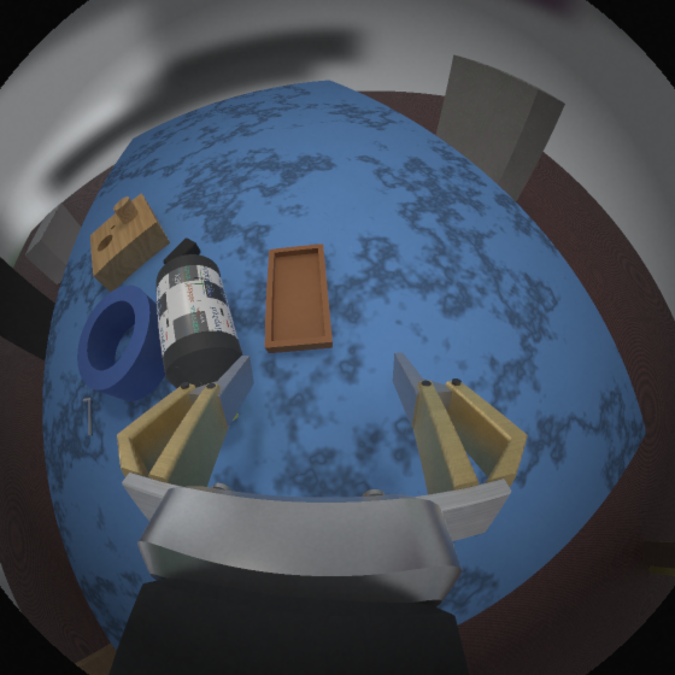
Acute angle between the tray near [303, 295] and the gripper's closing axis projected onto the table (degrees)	86
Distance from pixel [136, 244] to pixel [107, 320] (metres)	0.112
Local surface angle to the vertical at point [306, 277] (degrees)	90
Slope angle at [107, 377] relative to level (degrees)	0
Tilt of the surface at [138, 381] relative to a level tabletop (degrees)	90
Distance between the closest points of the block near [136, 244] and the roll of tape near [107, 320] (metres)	0.068
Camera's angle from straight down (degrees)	24
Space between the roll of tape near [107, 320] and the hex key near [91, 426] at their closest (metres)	0.032
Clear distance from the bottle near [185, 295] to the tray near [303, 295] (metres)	0.021
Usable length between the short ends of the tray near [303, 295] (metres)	0.103
